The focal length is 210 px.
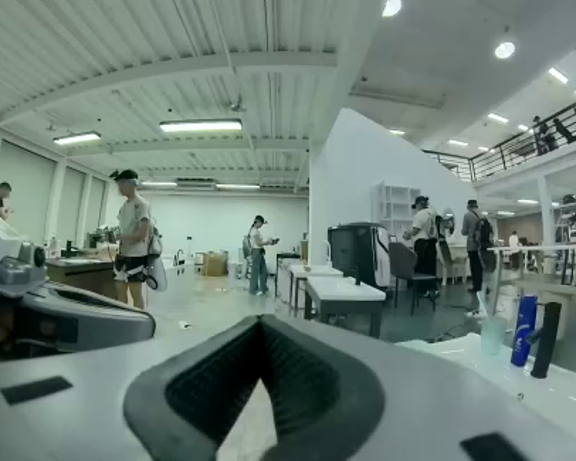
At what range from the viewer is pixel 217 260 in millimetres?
4544

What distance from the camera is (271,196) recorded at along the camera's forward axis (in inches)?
176.42

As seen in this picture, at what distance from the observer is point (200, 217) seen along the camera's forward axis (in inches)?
170.64

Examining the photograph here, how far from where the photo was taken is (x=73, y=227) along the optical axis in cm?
342.8

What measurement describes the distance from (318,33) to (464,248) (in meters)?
4.477

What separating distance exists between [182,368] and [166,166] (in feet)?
16.154

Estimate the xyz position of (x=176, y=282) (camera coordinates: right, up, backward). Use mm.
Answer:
(-1765, -874, -3148)

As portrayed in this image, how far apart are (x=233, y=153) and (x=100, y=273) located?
9.381ft

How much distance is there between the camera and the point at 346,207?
3.495m

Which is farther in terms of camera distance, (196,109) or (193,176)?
(193,176)

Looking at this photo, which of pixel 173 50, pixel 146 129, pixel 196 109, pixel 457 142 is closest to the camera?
pixel 173 50

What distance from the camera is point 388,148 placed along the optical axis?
3751 mm

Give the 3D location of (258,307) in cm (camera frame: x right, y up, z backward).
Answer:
(-41.5, -113.7, -308.9)

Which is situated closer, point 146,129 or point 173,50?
point 173,50

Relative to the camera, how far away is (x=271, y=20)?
1.241 meters

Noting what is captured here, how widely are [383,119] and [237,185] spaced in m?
5.863

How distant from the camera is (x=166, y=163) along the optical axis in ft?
12.716
